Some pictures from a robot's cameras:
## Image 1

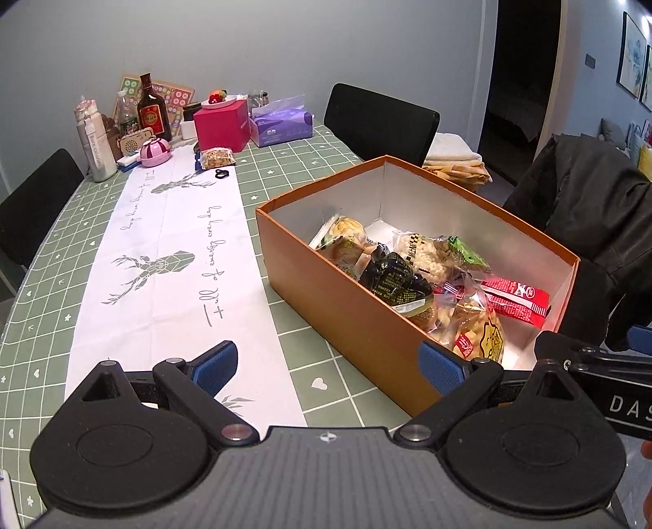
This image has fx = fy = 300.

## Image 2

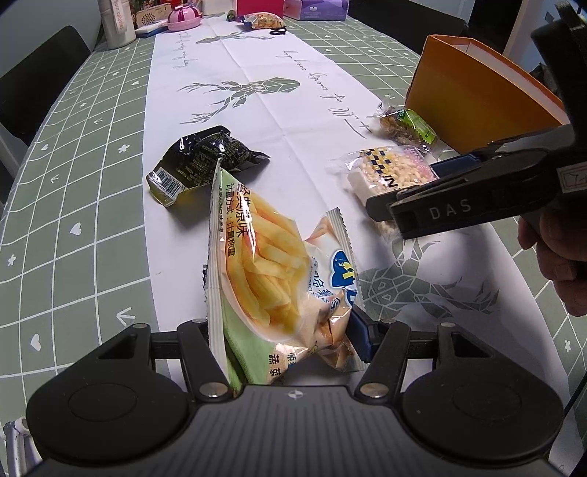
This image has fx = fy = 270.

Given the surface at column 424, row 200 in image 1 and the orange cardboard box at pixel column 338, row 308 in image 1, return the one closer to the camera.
The orange cardboard box at pixel column 338, row 308 in image 1
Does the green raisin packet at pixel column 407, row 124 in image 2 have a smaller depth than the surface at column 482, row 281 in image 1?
Yes
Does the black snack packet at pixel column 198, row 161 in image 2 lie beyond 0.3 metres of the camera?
No
